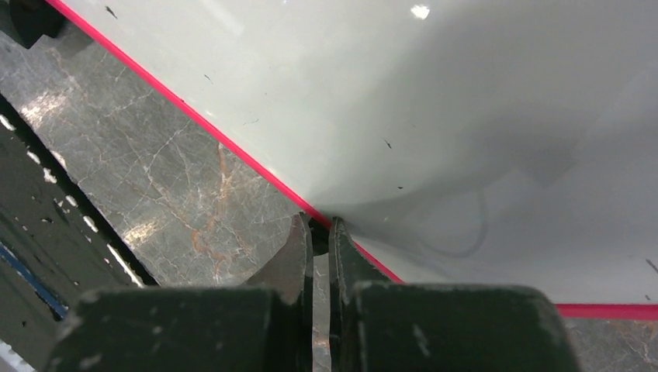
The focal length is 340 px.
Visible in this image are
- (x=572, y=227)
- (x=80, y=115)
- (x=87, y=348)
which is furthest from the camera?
(x=80, y=115)

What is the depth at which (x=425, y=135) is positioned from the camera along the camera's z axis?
0.362 feet

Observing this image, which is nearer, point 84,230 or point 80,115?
point 80,115

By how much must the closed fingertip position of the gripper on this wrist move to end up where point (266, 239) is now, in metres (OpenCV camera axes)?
(-0.034, 0.014, 0.049)

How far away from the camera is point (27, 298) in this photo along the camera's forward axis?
21.5cm

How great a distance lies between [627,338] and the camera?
0.22 meters

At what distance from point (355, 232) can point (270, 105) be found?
0.214 feet

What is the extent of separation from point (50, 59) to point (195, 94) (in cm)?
8.8

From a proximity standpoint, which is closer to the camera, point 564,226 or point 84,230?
point 564,226

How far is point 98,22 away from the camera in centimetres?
13.8

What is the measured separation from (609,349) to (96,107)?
34.5 centimetres

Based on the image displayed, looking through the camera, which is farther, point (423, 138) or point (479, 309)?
point (423, 138)

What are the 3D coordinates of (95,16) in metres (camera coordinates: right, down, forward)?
(-0.095, -0.070, 0.136)

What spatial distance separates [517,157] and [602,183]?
0.073ft

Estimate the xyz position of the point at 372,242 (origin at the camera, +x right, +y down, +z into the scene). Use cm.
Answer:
(2.0, 2.4, 14.9)

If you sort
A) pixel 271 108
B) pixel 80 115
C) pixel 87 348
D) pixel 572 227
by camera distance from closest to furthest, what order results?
pixel 87 348, pixel 572 227, pixel 271 108, pixel 80 115

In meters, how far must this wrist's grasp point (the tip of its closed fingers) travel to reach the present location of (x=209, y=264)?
0.10

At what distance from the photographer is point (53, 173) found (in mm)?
187

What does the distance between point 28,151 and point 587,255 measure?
0.26 meters

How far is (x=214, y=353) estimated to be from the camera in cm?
3.1

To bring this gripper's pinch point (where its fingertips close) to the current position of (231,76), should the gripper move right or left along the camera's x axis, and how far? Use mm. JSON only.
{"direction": "left", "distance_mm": 35}

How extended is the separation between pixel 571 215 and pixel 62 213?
0.25m

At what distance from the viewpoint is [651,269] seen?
3.63 inches

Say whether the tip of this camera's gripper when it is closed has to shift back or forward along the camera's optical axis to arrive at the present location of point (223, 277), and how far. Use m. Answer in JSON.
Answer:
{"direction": "forward", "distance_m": 0.059}

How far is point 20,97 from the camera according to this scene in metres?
0.17

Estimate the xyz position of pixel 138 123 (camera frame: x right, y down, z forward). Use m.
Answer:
(-0.099, -0.034, 0.176)

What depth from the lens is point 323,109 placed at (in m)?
0.12
